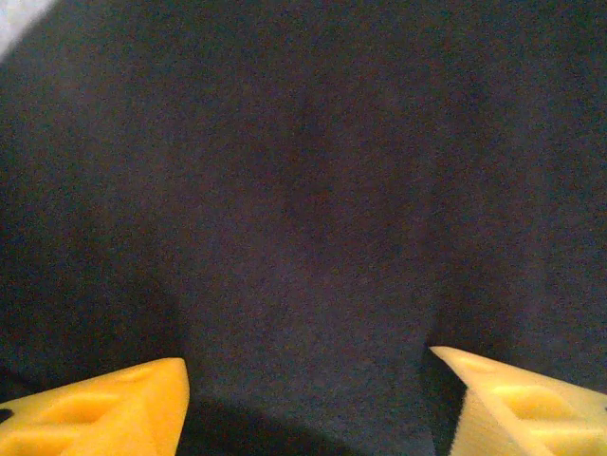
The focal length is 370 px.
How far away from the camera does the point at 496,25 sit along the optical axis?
0.074 metres

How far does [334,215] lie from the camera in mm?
86

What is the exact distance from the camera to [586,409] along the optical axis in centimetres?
6.2

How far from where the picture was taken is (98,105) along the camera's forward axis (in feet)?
0.262

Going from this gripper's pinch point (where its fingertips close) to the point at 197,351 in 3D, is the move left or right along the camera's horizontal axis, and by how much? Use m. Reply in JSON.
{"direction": "left", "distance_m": 0.028}

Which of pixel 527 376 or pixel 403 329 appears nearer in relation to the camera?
pixel 527 376

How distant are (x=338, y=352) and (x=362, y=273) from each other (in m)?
0.023

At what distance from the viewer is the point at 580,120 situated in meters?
0.079

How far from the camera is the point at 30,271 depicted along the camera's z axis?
0.092 meters

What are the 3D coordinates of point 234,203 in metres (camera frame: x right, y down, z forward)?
(-0.015, -0.006, 0.086)

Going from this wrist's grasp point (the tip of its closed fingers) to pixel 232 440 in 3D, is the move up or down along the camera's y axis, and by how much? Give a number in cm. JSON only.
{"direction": "down", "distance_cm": 2.6}

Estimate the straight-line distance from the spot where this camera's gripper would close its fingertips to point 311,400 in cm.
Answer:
1.5

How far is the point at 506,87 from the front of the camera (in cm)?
7.7

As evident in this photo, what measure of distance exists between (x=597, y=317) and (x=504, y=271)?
0.092 ft

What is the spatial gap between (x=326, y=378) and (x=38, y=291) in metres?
0.078

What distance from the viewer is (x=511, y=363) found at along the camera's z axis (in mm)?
97

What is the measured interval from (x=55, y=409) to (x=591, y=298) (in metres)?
0.121

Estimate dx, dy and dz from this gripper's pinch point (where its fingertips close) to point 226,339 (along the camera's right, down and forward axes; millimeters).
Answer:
(-20, -6, 3)

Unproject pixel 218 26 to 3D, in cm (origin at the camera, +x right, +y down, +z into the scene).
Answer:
(-1.6, -4.1, 7.5)

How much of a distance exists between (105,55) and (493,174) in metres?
0.087

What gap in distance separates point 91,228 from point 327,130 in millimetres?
60

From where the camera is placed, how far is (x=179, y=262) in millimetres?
90

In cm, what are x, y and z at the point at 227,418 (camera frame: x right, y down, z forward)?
(-2.0, 5.3, 10.4)
